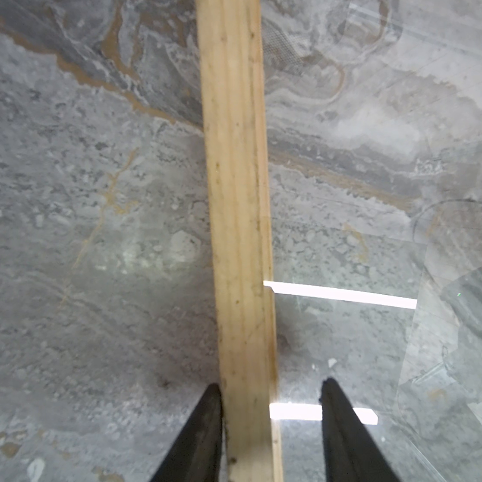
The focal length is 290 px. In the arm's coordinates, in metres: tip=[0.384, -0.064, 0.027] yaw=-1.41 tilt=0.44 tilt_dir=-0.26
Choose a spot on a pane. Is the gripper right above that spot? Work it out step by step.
Pane: pixel (269, 390)
Spot straight below the gripper: (268, 399)
Error right in the image ≈ -0.001 m
Error up in the image ≈ 0.006 m
Image right, in the arm's axes = (cos(yaw), sin(yaw)) = (cos(-1.41), sin(-1.41)) = (0.160, -0.987)
Image up, in the arm's axes = (-sin(yaw), cos(yaw)) = (0.987, 0.160)
Move = error right * image right + error up * image up = -0.001 * (0.160, -0.987) + 0.006 * (0.987, 0.160) = (0.006, 0.002) m
Target = tip + move = (0.384, -0.064) + (0.006, 0.002) = (0.390, -0.062) m
Length of the move = sqrt(0.006^2 + 0.002^2) = 0.006 m
Lined up (within 0.02 m)? 0.006 < 0.02, so yes
